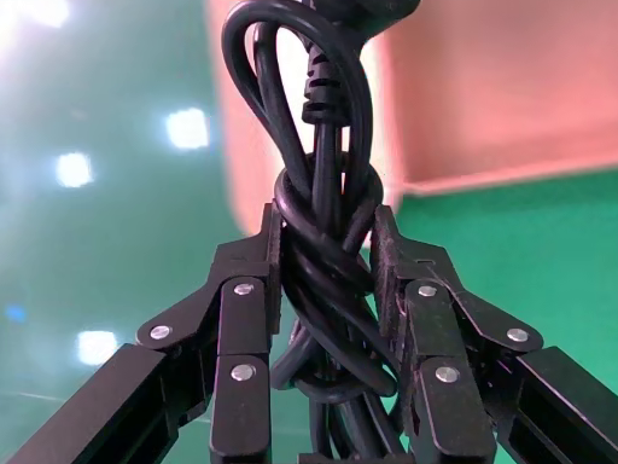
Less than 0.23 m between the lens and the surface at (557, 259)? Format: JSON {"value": false}
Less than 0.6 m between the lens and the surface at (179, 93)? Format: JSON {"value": false}
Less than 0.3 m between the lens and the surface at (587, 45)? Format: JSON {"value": false}
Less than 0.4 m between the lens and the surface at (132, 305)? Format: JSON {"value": false}
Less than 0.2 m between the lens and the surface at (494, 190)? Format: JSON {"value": false}
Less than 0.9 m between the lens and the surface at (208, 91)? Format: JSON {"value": true}
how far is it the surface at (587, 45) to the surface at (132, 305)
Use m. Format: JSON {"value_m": 0.732}
